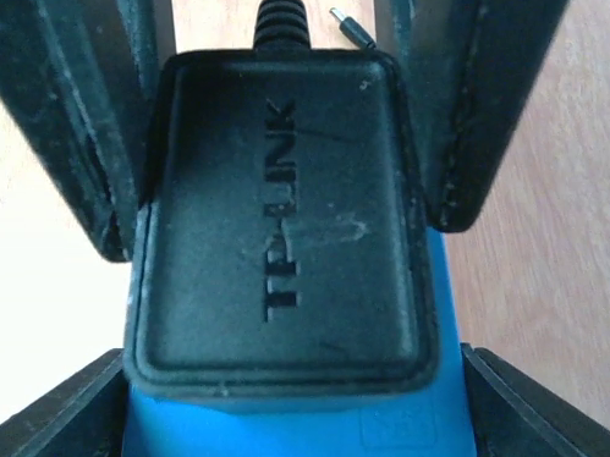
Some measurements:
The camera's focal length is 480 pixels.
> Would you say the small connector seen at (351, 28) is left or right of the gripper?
The small connector seen at (351, 28)? right.
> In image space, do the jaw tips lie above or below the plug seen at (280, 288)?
The jaw tips appear below the plug seen at (280, 288) in the photo.
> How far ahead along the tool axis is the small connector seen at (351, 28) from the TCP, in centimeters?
17.6 cm from the fingertips.
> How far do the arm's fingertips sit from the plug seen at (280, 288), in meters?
The plug seen at (280, 288) is 0.062 m away.
